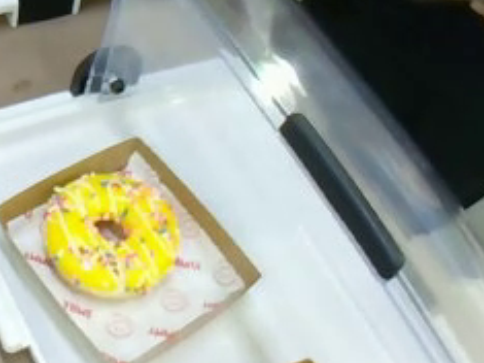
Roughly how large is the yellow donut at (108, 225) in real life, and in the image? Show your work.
Real size ≈ 9.4 cm
Edges: (44, 236), (178, 236)
Apparent size = 178 - 44 = 134 px
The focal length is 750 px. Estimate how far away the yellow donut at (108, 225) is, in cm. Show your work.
Distance = focal length × real size / apparent size = 750 × 9.4 / 134 = 52.6 cm
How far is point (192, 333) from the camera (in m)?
0.51
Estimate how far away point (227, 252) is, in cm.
52.4
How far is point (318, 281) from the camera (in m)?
0.55
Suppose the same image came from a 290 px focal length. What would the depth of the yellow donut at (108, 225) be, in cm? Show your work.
Distance = focal length × real size / apparent size = 290 × 9.4 / 134 = 20.3 cm
